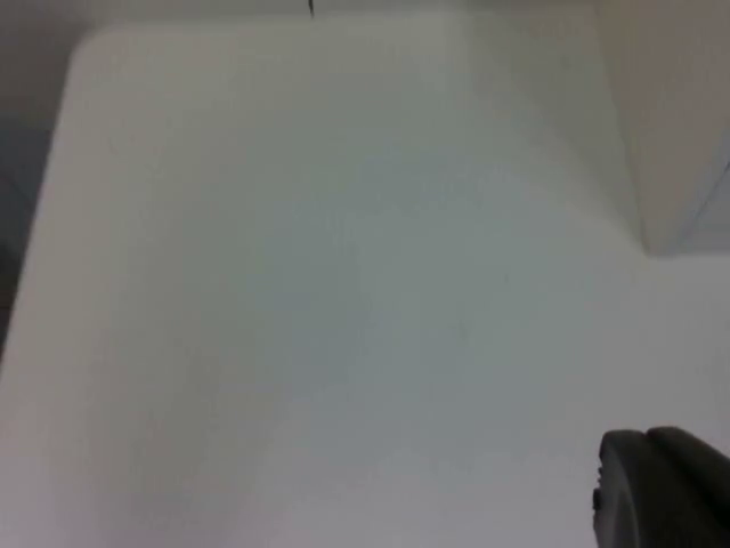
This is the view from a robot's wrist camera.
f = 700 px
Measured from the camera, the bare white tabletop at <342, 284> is 53cm away.
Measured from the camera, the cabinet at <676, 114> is 45cm away.
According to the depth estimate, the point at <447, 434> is 47cm from the camera.
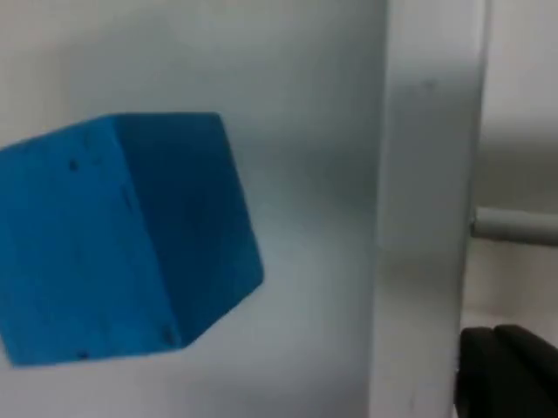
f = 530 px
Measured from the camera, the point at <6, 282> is 12cm away.
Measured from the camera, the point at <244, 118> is 16cm away.
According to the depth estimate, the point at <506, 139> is 13cm from the camera.
